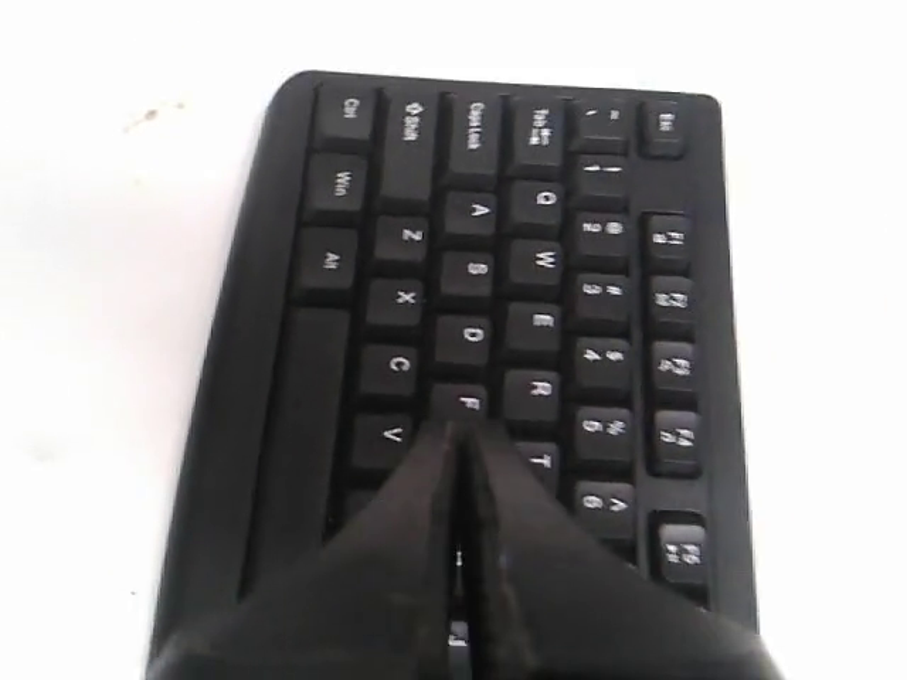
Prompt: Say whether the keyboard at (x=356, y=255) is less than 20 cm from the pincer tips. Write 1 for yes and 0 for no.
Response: 1

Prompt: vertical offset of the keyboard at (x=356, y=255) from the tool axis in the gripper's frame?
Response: up by 2.1 cm

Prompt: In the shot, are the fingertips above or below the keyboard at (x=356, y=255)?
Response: below

